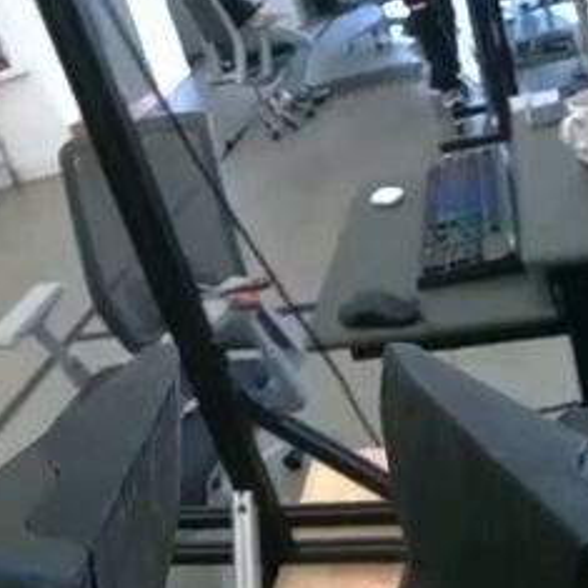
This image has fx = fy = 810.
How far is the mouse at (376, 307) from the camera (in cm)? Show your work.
Real size ≈ 11.3 cm
Endpoints: (341, 307), (416, 307)
Apparent size = 416 − 341 = 75 px
Distance = focal length × real size ÷ apparent size = 810 × 11.3 ÷ 75 = 122.0 cm
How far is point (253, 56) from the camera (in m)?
5.588
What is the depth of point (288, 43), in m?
5.473
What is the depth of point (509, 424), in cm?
8.0
